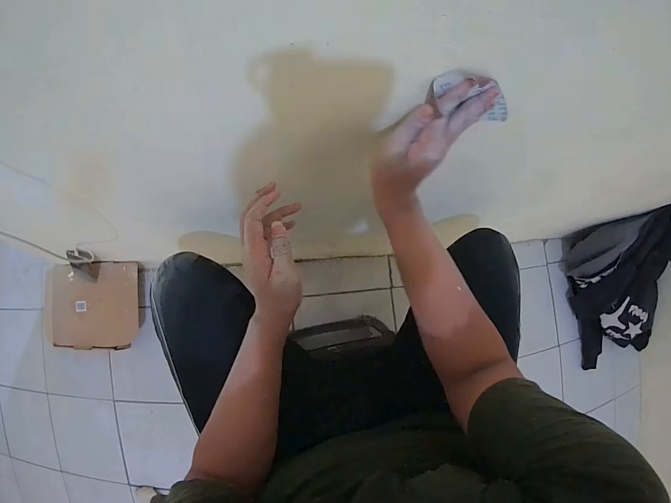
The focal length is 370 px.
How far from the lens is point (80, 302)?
2.854 ft

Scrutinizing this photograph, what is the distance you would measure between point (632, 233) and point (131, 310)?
4.972 feet

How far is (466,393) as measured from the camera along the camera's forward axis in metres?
0.38

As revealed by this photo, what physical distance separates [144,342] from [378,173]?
2.994 ft

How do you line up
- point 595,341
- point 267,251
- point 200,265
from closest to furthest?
1. point 267,251
2. point 200,265
3. point 595,341

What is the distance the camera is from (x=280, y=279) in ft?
1.30

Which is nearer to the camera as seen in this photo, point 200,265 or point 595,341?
point 200,265

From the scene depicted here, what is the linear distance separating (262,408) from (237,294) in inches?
8.03

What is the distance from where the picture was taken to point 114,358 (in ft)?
3.03

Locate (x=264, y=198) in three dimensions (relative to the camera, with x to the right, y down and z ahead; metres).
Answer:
(-0.081, -0.060, 0.410)

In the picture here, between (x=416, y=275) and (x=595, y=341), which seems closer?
(x=416, y=275)

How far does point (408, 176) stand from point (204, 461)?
1.359ft

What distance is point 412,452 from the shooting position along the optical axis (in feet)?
1.05

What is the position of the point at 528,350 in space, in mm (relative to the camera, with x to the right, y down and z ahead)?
(680, 355, 1122)

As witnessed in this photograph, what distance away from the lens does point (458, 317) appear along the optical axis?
1.292 ft

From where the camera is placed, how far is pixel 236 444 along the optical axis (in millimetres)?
376

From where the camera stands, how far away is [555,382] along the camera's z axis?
3.468 ft

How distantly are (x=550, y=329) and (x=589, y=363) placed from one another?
21.8 cm

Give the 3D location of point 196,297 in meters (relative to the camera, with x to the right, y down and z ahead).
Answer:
(-0.216, 0.073, 0.536)

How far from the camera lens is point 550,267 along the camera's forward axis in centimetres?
110.0

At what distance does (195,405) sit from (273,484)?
18.2 centimetres

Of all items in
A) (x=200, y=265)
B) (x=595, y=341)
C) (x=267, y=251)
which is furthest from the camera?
(x=595, y=341)
